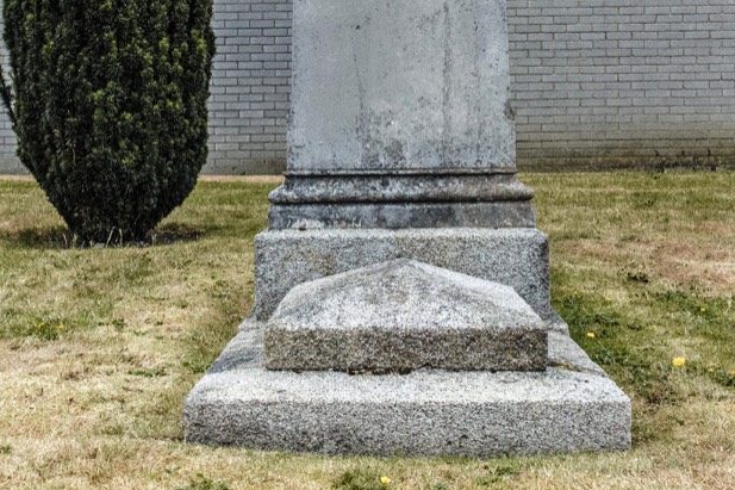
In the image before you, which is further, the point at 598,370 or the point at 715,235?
the point at 715,235

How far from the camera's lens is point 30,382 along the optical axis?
11.1 feet

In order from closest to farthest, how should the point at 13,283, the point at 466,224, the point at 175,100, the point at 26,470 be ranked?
the point at 26,470
the point at 466,224
the point at 13,283
the point at 175,100

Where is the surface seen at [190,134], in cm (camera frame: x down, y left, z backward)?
(-69, 110, -638)

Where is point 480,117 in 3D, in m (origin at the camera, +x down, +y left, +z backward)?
(-0.50, -0.44, -4.00)

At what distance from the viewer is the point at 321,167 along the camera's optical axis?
4025mm

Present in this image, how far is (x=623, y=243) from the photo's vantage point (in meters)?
6.32

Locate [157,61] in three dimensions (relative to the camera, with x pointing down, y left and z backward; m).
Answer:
(-1.10, 1.25, -6.12)

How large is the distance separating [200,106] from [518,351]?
3970 millimetres

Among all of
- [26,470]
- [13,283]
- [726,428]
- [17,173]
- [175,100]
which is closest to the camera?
[26,470]

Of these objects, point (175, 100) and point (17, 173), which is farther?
point (17, 173)

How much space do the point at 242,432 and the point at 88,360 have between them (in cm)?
112

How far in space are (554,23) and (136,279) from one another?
6476 millimetres

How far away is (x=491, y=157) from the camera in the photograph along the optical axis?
13.1ft

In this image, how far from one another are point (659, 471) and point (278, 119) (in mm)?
8430

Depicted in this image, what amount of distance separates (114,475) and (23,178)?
28.4ft

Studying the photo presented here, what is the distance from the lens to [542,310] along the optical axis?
12.7ft

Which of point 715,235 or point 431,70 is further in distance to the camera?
point 715,235

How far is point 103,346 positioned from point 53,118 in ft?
8.49

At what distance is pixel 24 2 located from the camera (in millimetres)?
6129

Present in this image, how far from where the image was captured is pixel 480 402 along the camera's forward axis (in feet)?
9.06

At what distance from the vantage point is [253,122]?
10634 millimetres

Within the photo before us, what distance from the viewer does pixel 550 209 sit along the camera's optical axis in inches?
309
